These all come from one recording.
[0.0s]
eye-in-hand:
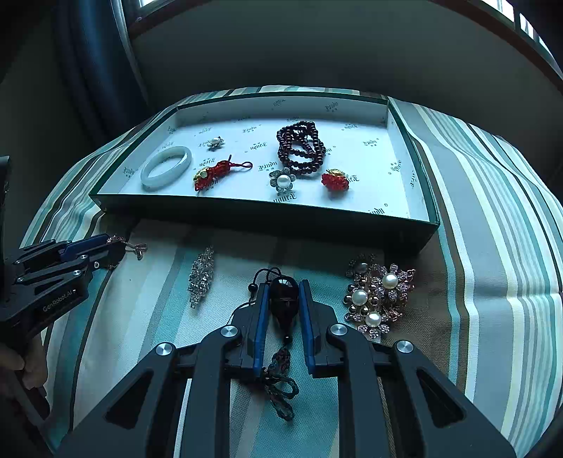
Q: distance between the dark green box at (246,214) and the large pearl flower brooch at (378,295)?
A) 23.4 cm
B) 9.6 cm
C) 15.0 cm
B

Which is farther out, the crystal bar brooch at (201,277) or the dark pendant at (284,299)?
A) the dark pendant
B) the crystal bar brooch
B

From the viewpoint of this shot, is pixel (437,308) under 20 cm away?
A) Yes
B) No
A

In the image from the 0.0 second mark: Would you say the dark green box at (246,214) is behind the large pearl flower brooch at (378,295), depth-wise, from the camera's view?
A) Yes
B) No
A

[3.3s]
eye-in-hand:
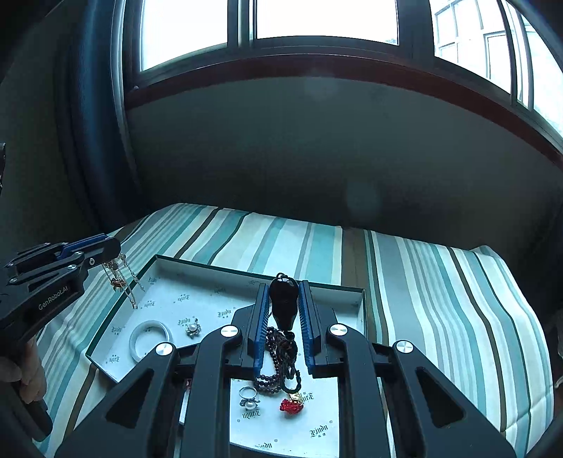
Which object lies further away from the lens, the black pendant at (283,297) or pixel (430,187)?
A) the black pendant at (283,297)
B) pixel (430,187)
B

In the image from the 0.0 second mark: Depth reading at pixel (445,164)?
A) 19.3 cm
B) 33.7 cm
A

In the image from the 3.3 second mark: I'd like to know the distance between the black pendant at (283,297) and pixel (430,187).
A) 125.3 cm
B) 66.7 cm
B

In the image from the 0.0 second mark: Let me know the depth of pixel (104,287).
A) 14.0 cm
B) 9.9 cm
A

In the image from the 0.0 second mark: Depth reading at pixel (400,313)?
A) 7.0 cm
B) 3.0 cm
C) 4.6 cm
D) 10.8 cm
D

